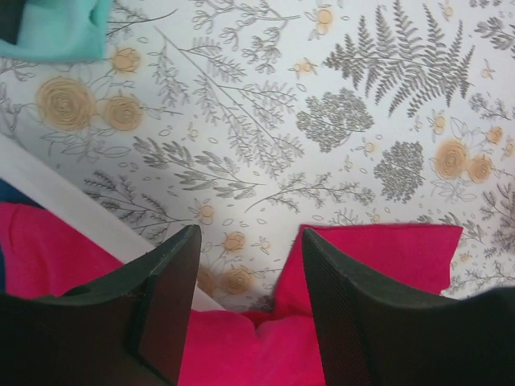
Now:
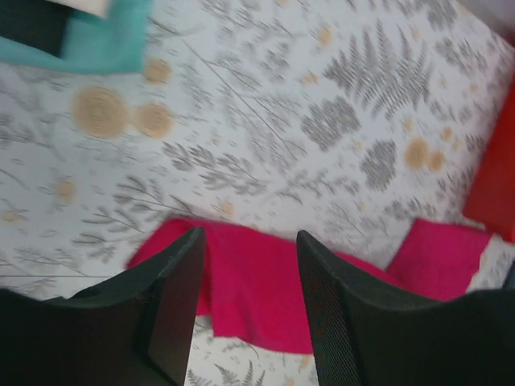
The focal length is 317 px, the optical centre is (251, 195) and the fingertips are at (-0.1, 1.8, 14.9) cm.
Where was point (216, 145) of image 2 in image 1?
[194, 141]
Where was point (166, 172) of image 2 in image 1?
[138, 169]
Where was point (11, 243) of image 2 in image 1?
out of view
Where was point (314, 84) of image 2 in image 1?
[311, 74]
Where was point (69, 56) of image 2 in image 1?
[26, 43]
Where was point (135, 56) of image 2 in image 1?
[90, 42]
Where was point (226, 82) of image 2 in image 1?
[204, 72]
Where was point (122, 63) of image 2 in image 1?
[76, 50]
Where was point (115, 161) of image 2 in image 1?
[82, 155]
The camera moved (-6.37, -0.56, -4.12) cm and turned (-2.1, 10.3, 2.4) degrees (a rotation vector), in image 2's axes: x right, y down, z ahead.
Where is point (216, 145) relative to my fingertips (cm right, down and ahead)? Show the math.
Match in image 1: (194, 141)
Lens distortion: small
Without the rotation = (194, 141) rotated by (2.1, -10.3, -2.4) degrees = (129, 130)
Parallax in x = 129 - 216 = -87 px
Pixels from centre = 129 - 251 = -122 px
Depth = (focal length × move right - pixels from centre × move ahead) / parallax = (317 × (-6.37) - (-122) × (-4.12)) / (-87) = (-2019.29 - 502.64) / (-87) = -2521.93 / (-87) = 29.0 cm
Right of the camera ≈ -3.1 cm
Down from the camera ≈ -4.7 cm
From the fingertips = (right, down, depth) - fingertips = (-3.1, -4.7, 29.0) - (-0.1, 1.8, 14.9) = (-3.0, -6.5, 14.1) cm
Between the fingers? no
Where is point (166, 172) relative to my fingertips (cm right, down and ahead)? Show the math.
Match in image 1: (138, 169)
Lens distortion: small
Without the rotation = (138, 169) rotated by (2.1, -10.3, -2.4) degrees = (67, 161)
Parallax in x = 67 - 166 = -99 px
Pixels from centre = 67 - 251 = -184 px
Depth = (focal length × move right - pixels from centre × move ahead) / parallax = (317 × (-6.37) - (-184) × (-4.12)) / (-99) = (-2019.29 - 758.08) / (-99) = -2777.37 / (-99) = 28.1 cm
Right of the camera = (x - centre x) × depth / focal length = (166 - 251) × 28.1 / 317 = -7.5 cm
Down from the camera = (y - centre y) × depth / focal length = (172 - 195) × 28.1 / 317 = -2.0 cm
From the fingertips = (right, down, depth) - fingertips = (-7.5, -2.0, 28.1) - (-0.1, 1.8, 14.9) = (-7.4, -3.8, 13.2) cm
Between the fingers? no
